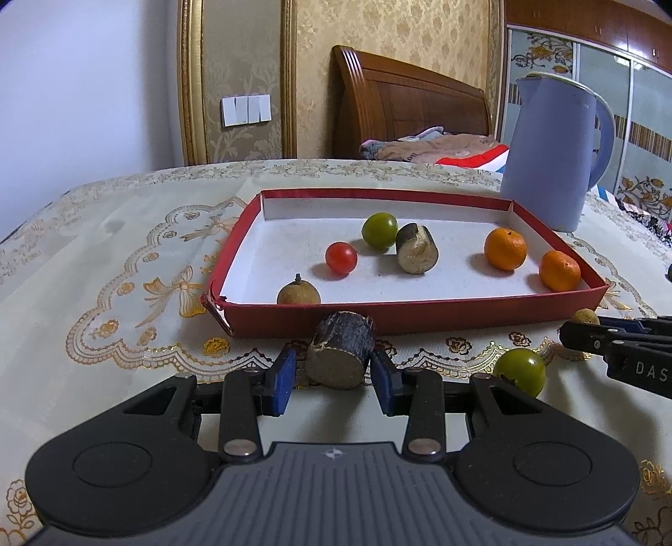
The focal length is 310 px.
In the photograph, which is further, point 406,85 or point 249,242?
point 406,85

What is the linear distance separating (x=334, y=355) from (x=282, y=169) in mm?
468

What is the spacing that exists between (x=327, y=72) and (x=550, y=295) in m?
1.211

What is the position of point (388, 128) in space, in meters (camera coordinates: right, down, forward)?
(0.244, -0.664, 1.260)

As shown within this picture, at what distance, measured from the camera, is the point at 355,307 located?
17.9 centimetres

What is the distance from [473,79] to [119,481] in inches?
111.15

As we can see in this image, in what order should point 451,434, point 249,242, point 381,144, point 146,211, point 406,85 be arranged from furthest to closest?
point 406,85 → point 381,144 → point 146,211 → point 249,242 → point 451,434

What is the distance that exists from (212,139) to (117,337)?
80.1 centimetres

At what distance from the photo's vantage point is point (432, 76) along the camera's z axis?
147.8 centimetres

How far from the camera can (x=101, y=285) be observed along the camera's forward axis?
23.8cm

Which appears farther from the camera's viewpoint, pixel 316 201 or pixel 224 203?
pixel 224 203

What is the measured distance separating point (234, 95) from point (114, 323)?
0.851 m

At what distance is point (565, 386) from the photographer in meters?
0.161

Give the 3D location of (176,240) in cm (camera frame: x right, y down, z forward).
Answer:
(-17.2, -4.3, 31.5)

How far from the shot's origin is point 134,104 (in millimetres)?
660

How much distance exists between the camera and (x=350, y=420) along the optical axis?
15.2cm

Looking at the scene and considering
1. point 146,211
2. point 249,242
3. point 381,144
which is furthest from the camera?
point 381,144

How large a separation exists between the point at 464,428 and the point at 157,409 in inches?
5.65

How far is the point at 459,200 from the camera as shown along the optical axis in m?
0.352

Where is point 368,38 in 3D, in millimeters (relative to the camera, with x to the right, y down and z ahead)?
(164, -1096, 1115)

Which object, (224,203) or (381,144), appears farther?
(381,144)

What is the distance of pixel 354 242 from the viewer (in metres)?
0.308

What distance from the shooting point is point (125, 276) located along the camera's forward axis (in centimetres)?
25.3
